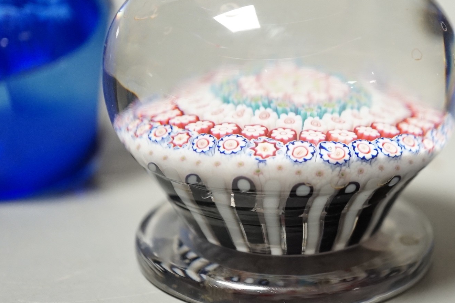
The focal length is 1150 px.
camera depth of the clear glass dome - 10.2 in.
